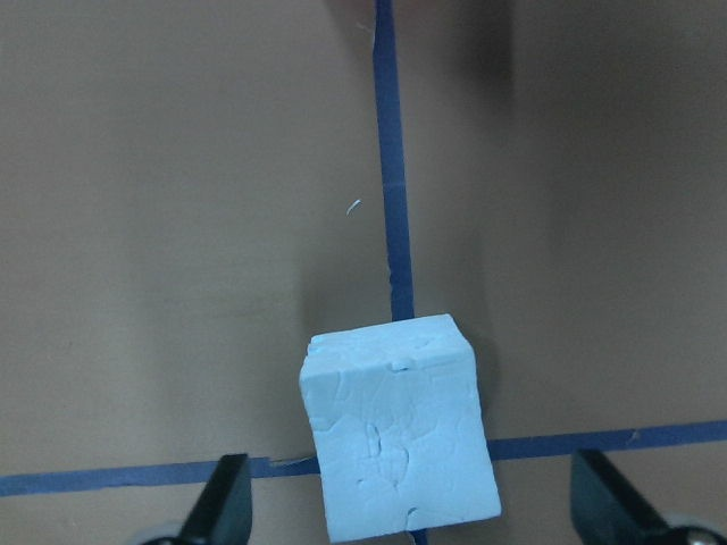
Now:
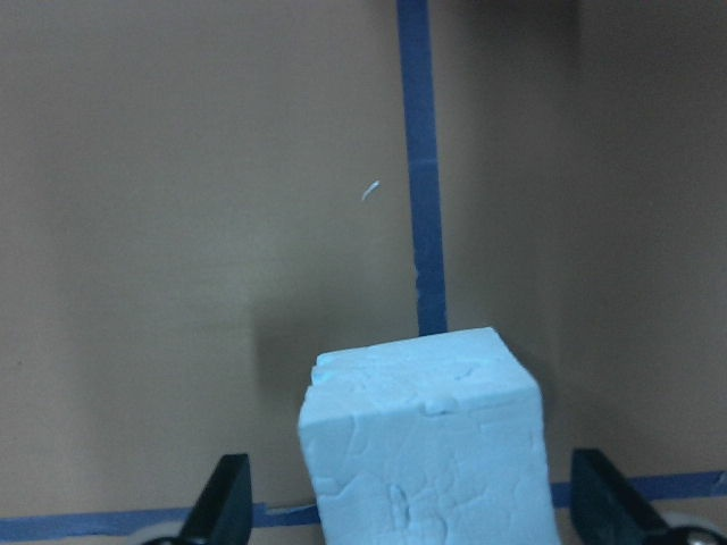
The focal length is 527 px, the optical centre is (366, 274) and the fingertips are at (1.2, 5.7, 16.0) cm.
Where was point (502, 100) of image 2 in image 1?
[453, 137]
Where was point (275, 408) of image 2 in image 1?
[280, 379]
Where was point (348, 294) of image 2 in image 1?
[336, 288]
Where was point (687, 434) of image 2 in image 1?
[609, 399]
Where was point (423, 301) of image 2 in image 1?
[395, 293]
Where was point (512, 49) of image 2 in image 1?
[461, 99]
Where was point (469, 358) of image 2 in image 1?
[428, 334]
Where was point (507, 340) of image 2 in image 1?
[459, 323]
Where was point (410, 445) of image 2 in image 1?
[381, 394]
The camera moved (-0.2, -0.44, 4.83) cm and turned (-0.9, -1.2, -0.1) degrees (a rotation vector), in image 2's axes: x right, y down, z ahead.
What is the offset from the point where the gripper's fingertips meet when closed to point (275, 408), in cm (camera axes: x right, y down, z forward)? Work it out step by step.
Same point in image 1: (280, 379)
Lens distortion: small
Corrected for the turn = (280, 379) rotated by (0.9, 1.2, 0.1) degrees = (291, 370)
Disparity in y = 370 - 408 = -38 px
Pixels from centre = 370 - 274 = 96 px
Depth = (focal length * move down - pixels from centre * move ahead) / disparity = (527 * (-0.44) - 96 * 4.83) / (-38) = (-231.88 - 463.68) / (-38) = -695.56 / (-38) = 18.3 cm
Right of the camera = (x - centre x) * depth / focal length = (275 - 366) * 18.3 / 527 = -3.2 cm
Down from the camera = (y - centre y) * depth / focal length = (408 - 274) * 18.3 / 527 = 4.7 cm
From the fingertips = (right, down, depth) - fingertips = (-3.2, 4.7, 18.3) - (1.2, 5.7, 16.0) = (-4.4, -1.0, 2.3) cm
Between the fingers? no
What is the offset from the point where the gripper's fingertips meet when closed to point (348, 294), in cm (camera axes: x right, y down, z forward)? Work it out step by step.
Same point in image 1: (336, 288)
Lens distortion: small
Corrected for the turn = (336, 288) rotated by (0.9, 1.2, 0.1) degrees = (347, 280)
Disparity in y = 280 - 294 = -14 px
Pixels from centre = 280 - 274 = 6 px
Depth = (focal length * move down - pixels from centre * move ahead) / disparity = (527 * (-0.44) - 6 * 4.83) / (-14) = (-231.88 - 28.98) / (-14) = -260.86 / (-14) = 18.6 cm
Right of the camera = (x - centre x) * depth / focal length = (348 - 366) * 18.6 / 527 = -0.6 cm
Down from the camera = (y - centre y) * depth / focal length = (294 - 274) * 18.6 / 527 = 0.7 cm
From the fingertips = (right, down, depth) - fingertips = (-0.6, 0.7, 18.6) - (1.2, 5.7, 16.0) = (-1.8, -5.0, 2.6) cm
Between the fingers? no
